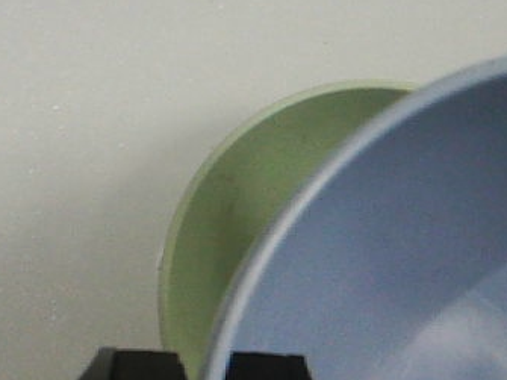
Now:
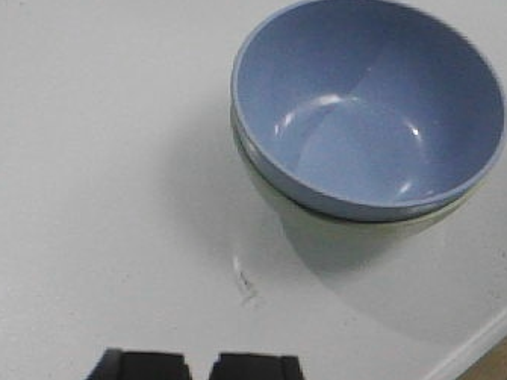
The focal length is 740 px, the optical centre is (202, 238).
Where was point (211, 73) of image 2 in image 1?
[126, 85]
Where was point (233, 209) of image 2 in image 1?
hidden
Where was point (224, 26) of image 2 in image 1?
out of view
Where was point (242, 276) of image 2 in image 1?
out of view
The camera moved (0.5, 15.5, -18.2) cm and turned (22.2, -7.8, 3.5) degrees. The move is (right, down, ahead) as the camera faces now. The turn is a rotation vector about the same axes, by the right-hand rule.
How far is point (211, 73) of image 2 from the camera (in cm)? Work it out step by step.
Match in image 1: (126, 85)
Lens distortion: small
Without the rotation = (126, 85) rotated by (-22.2, 7.8, -3.5) degrees = (228, 378)
Shift in y = 378 - 73 = 305 px
Pixels from centre = 378 - 238 = 140 px
Depth = (focal length * move down - pixels from centre * move ahead) / shift = (740 * 15.5 - 140 * (-18.2)) / 305 = (11470 - (-2548)) / 305 = 14018 / 305 = 46.0 cm
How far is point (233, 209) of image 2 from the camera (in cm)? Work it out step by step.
Match in image 1: hidden, so can't triangulate
Depth by eye ≈ 41.2 cm
